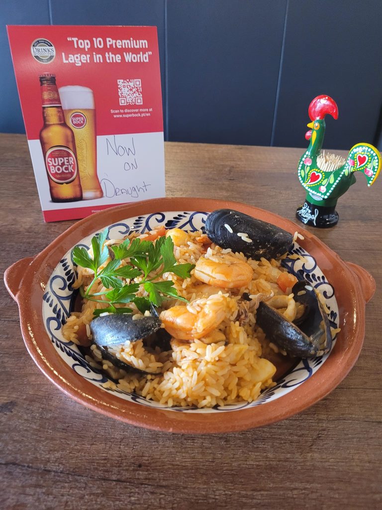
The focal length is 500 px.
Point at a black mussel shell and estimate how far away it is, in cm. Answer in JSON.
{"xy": [254, 230], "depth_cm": 45.2}
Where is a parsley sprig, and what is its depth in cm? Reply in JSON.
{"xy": [134, 269], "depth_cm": 41.8}
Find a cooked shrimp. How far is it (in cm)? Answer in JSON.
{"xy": [196, 317], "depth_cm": 36.6}
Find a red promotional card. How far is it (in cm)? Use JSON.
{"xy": [90, 114], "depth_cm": 50.0}
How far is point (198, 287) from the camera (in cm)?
42.0
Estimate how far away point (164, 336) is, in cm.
38.7
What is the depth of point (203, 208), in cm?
51.3
